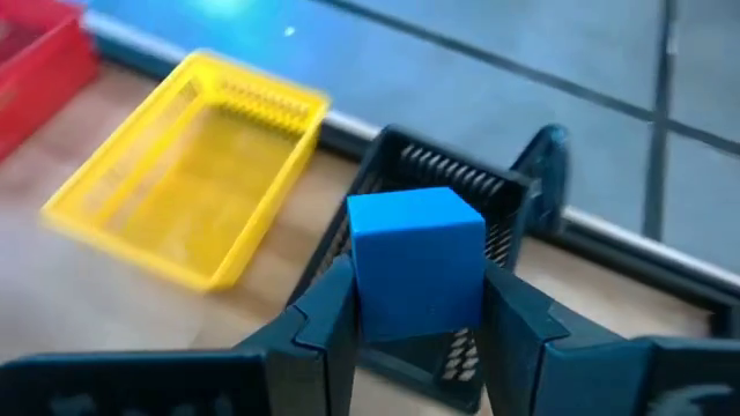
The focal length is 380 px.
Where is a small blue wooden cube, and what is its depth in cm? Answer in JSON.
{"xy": [417, 230], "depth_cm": 8.3}
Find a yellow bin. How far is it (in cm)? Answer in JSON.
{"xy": [170, 200], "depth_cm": 28.1}
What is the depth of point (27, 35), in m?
0.333
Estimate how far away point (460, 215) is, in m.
0.088
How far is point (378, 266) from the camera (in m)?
0.085
